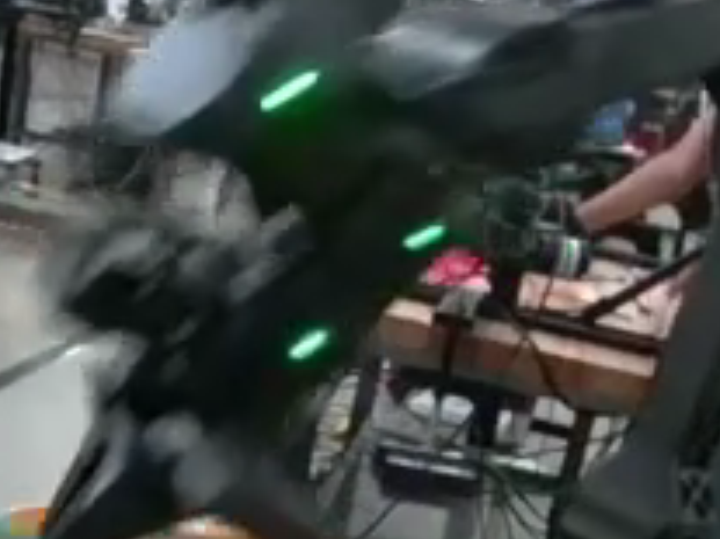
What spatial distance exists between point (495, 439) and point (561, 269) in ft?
3.479

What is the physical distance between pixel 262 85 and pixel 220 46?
26 mm

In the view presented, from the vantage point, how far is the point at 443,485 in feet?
8.958

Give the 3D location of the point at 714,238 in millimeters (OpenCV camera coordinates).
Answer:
(195, -17, 612)

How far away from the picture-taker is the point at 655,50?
47.8 centimetres

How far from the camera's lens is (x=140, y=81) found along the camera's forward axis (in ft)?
1.310

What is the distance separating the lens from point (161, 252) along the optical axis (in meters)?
0.389

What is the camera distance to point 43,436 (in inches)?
124.28

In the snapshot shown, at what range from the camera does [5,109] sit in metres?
5.933

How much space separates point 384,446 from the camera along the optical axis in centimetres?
275.5

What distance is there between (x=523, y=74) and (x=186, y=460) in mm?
185

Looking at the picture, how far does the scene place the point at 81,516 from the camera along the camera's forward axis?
422mm

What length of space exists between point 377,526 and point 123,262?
2.381m

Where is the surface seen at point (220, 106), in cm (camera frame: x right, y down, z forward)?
(-4.3, -5.0, 36.4)

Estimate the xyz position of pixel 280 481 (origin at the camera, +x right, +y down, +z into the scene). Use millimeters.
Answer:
(-27, 72, 378)

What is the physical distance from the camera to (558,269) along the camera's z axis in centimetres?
177.1
